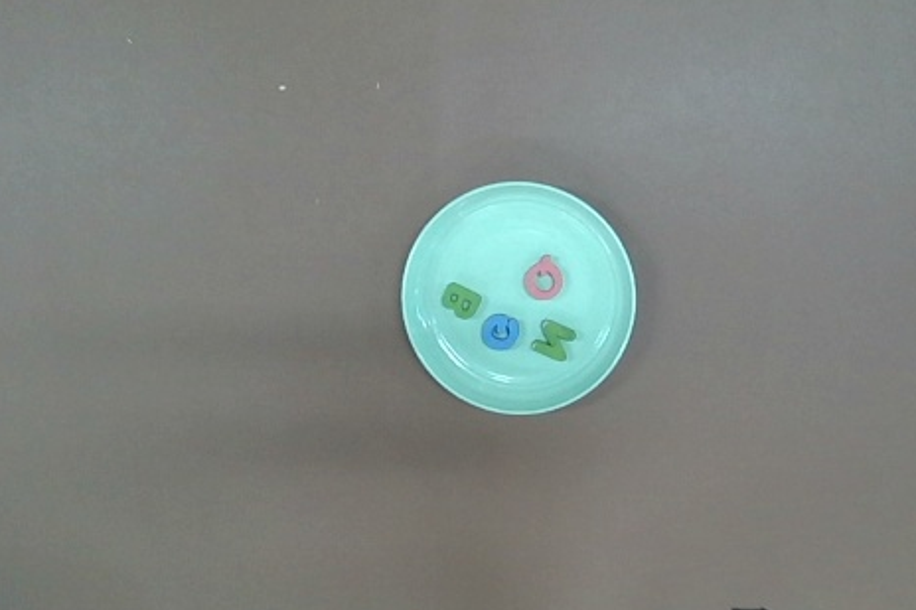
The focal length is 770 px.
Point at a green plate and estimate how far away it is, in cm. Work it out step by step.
Pixel: (518, 283)
Opposite edges: (403, 298), (634, 298)
Size in pixels = 634 - 403 = 231 px
Actual size ≈ 19.6 cm
Distance = focal length * actual size / size in pixels = 770 * 19.6 / 231 = 65.3 cm
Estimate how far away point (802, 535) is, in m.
0.703
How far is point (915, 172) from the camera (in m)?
0.638
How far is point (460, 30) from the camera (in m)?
0.628
